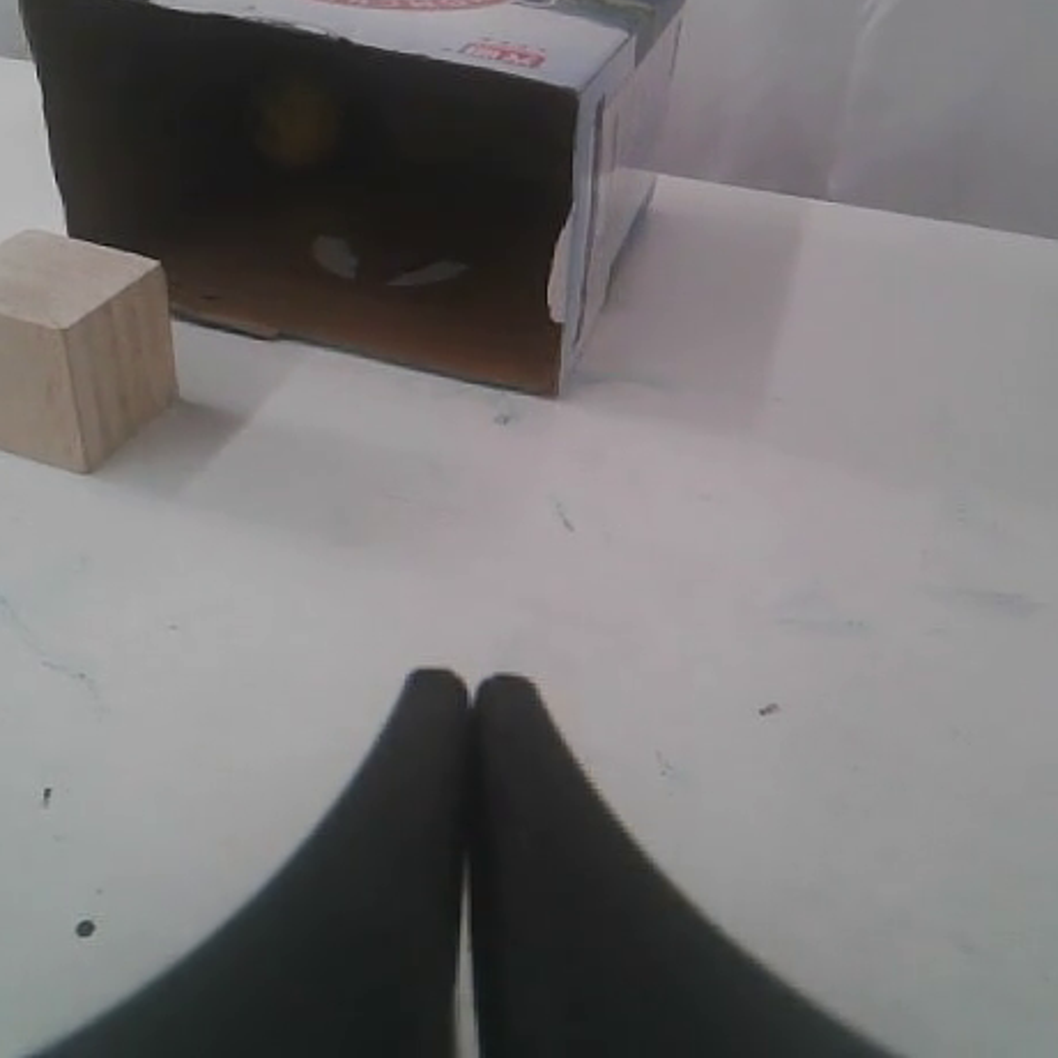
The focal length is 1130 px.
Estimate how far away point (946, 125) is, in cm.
71.3
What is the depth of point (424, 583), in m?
0.381
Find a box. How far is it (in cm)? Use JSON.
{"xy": [435, 219], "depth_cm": 55.4}
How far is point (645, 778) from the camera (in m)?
0.320
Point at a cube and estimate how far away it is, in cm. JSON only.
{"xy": [51, 327], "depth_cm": 38.5}
